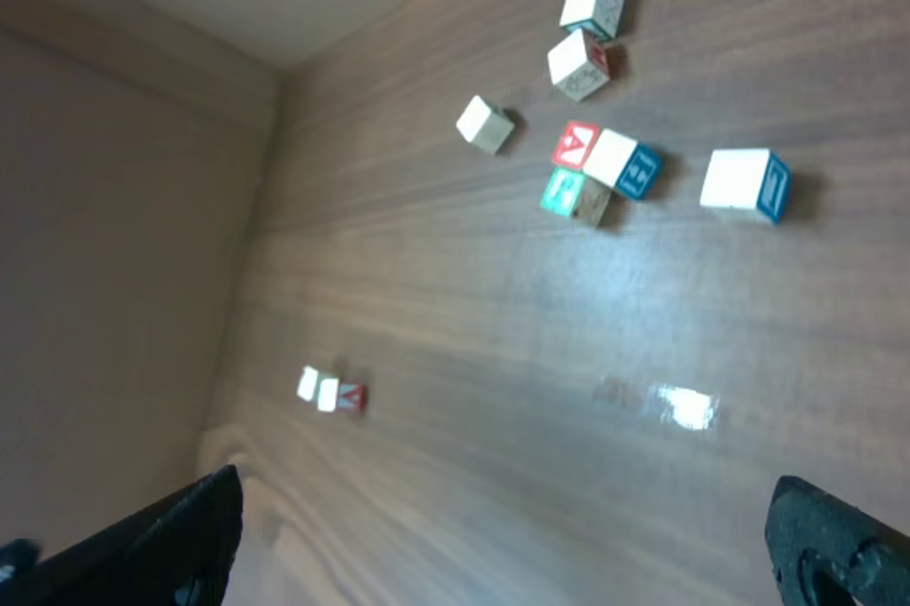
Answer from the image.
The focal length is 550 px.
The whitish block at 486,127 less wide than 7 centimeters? yes
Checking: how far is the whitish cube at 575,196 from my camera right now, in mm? Close to 351 millimeters.
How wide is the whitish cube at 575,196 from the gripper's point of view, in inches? I'd estimate 1.0 inches.
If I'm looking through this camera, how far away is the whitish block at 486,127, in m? It's roughly 0.440 meters from the lens.
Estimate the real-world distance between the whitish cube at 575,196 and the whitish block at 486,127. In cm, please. My estimate is 13.0 centimeters.
